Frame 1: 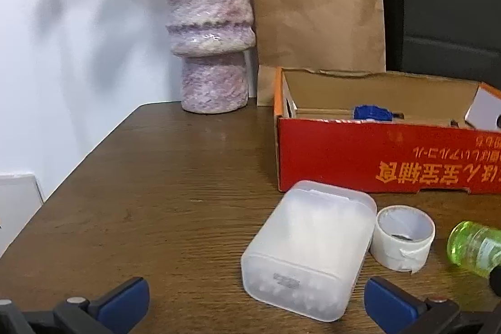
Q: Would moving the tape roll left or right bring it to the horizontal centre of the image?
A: left
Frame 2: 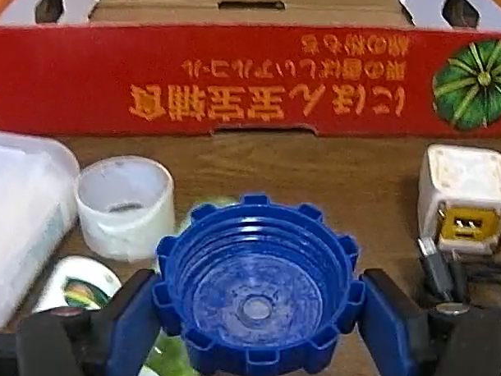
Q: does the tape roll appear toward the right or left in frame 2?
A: left
